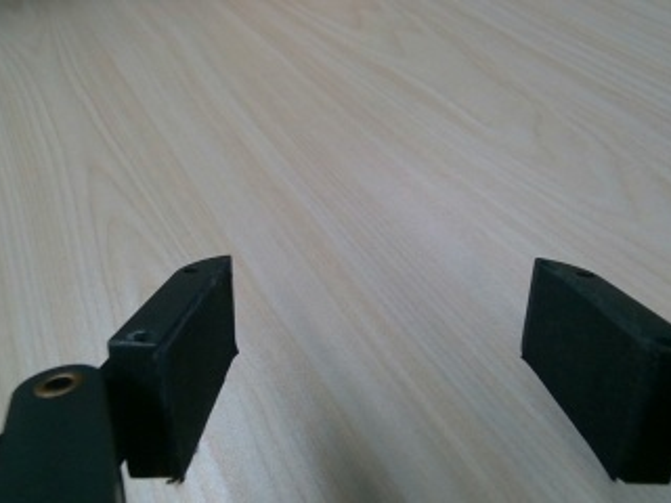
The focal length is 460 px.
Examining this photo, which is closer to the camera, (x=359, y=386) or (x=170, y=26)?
(x=359, y=386)

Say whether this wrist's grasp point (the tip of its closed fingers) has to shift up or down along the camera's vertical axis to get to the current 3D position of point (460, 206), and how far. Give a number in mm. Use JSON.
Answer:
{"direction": "up", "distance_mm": 24}

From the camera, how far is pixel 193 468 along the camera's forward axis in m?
0.13

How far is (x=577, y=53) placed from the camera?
8.97 inches

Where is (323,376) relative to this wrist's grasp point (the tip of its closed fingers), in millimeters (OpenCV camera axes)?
(-12, 33, 33)

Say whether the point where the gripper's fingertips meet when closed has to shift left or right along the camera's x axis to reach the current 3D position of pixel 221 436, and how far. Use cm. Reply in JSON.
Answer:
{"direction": "left", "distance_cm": 4.3}

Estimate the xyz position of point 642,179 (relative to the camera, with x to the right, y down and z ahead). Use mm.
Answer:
(119, -28, 176)

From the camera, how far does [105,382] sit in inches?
2.56

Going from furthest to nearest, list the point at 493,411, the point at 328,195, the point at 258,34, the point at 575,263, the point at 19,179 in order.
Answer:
the point at 258,34 > the point at 19,179 > the point at 328,195 > the point at 575,263 > the point at 493,411

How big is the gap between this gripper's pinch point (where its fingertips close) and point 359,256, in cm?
5.8

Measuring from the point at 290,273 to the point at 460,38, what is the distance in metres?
0.17

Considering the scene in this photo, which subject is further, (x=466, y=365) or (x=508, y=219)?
(x=508, y=219)

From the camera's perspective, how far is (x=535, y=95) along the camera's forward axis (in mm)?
213

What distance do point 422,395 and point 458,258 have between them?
0.171 feet

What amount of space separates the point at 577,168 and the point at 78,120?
247mm

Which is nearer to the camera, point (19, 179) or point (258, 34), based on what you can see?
point (19, 179)

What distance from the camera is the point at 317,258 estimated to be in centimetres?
17.2

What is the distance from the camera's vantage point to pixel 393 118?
0.705 feet

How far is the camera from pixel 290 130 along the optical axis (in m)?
0.22

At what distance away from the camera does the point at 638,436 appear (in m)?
0.07

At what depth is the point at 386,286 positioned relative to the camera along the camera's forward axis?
0.16 metres

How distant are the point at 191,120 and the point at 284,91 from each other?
50 mm

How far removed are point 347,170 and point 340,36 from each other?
0.363ft

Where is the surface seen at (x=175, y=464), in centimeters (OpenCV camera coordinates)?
(-2.5, 3.3, 7.0)

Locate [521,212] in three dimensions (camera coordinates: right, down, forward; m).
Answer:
(0.071, -0.015, 0.174)

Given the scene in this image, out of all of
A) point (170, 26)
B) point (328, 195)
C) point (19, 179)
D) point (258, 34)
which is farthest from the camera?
point (170, 26)

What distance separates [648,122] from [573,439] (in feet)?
0.47
